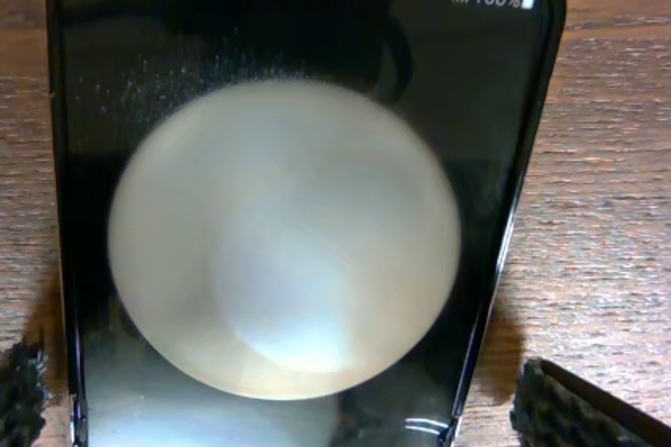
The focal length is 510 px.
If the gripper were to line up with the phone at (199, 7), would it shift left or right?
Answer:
left
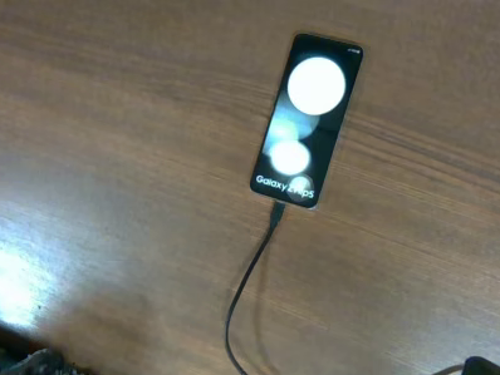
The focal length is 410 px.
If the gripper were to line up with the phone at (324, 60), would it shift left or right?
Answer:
right
